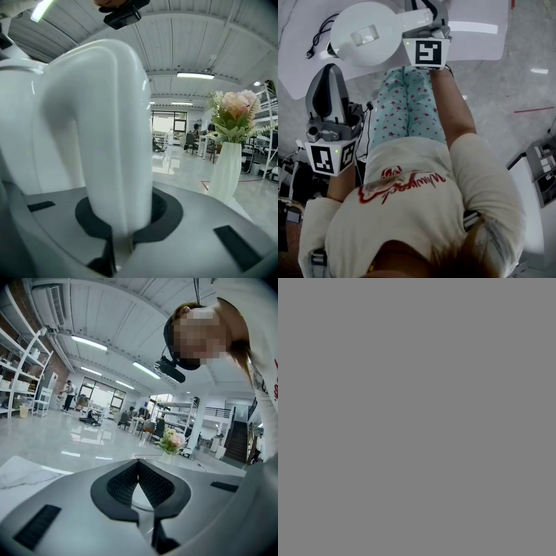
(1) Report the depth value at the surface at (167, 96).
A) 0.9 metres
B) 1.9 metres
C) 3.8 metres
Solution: C
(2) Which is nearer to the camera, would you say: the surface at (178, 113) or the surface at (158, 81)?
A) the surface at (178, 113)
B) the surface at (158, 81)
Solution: B
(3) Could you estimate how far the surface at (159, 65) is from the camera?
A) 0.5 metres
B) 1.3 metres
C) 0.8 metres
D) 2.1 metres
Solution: D
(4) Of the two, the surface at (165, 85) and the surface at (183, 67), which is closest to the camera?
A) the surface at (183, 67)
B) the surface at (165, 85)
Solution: A
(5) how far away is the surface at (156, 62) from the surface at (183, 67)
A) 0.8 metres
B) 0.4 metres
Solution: A
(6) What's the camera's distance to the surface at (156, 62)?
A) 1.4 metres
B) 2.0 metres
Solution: B
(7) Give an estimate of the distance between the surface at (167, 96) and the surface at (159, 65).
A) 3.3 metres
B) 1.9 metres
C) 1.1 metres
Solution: B
